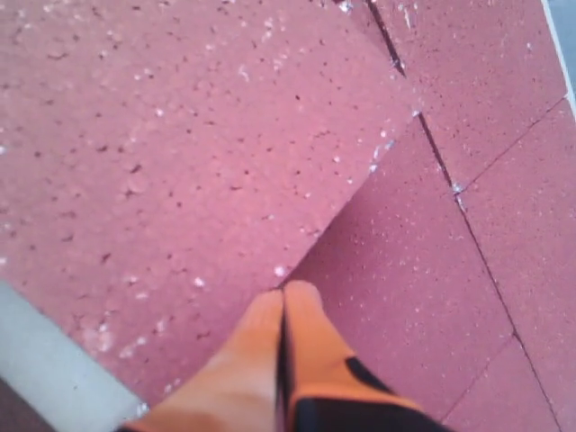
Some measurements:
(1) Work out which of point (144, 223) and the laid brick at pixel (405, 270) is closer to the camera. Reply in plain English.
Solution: Pretty sure it's point (144, 223).
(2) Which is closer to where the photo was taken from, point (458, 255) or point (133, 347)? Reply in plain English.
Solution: Point (133, 347), it seems.
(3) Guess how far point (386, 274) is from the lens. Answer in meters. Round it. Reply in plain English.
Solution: I'd estimate 0.24 metres.
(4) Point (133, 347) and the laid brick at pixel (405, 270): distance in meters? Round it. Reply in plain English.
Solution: Best guess: 0.17 metres.
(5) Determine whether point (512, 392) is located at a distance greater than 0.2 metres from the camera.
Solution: Yes.
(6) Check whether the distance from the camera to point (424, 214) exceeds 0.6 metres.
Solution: No.
